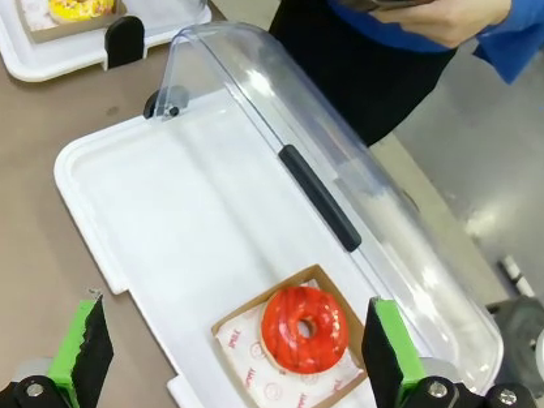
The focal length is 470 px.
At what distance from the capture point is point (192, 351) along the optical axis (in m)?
0.453

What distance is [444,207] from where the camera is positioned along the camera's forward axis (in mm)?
1857

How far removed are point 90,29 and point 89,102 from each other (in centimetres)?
12.2

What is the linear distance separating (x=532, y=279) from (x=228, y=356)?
1.878 m

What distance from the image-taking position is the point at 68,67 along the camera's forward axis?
53.7 cm

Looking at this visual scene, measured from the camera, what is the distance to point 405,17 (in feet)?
1.460

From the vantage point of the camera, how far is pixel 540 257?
1.951 m

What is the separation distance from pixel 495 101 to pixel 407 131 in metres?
0.759

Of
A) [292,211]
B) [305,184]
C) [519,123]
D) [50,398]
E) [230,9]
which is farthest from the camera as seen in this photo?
[519,123]

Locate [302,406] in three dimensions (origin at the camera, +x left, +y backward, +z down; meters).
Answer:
(-0.034, -0.457, 0.208)

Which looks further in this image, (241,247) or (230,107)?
(230,107)

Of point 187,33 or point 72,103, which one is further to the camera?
point 72,103

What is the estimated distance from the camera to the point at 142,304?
0.447 metres

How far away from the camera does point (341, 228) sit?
0.337 m

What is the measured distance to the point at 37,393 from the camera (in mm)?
87

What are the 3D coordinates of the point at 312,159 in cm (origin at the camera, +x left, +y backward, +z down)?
(-3.2, -36.8, -3.4)

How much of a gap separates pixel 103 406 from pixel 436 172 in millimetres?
1808

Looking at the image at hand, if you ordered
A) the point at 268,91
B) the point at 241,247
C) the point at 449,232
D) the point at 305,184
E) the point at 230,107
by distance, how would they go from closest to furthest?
1. the point at 305,184
2. the point at 268,91
3. the point at 241,247
4. the point at 230,107
5. the point at 449,232

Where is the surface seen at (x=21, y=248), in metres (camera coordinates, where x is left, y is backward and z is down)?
(0.262, -0.448, 0.050)

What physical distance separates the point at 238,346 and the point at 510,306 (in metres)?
1.162

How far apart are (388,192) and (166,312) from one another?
247 mm

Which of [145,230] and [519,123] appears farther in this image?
[519,123]

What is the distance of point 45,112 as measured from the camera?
1.732 feet
